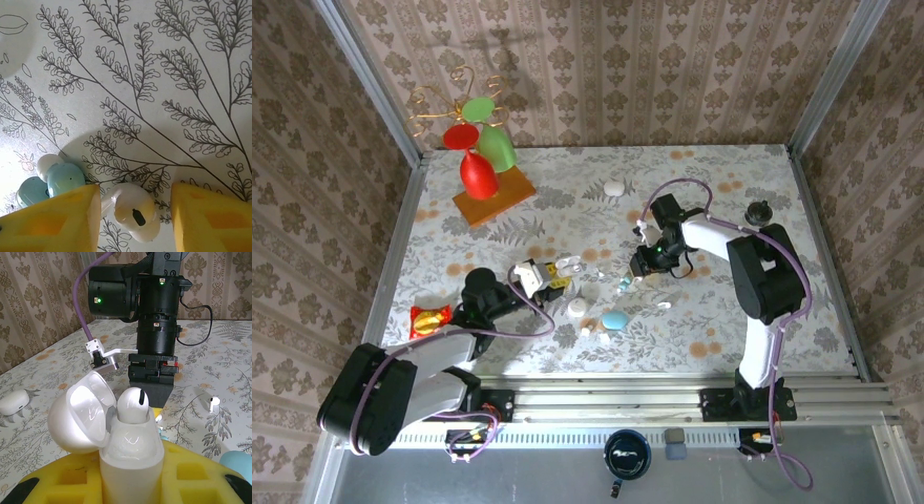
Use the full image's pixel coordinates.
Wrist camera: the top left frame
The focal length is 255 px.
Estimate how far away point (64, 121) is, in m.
0.11
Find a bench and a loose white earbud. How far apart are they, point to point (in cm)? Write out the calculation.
Bench: at (215, 106), depth: about 7.9 cm
Loose white earbud: at (132, 211), depth: about 9.4 cm
Offset across the image: about 4.7 cm
Depth offset = 9.4 - 7.9 = 1.5 cm
Total distance = sqrt(offset across the image^2 + depth offset^2) = sqrt(4.7^2 + 1.5^2) = 4.9 cm
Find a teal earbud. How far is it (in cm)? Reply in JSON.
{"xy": [56, 180], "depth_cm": 10.2}
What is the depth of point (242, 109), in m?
0.08
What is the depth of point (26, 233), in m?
0.06
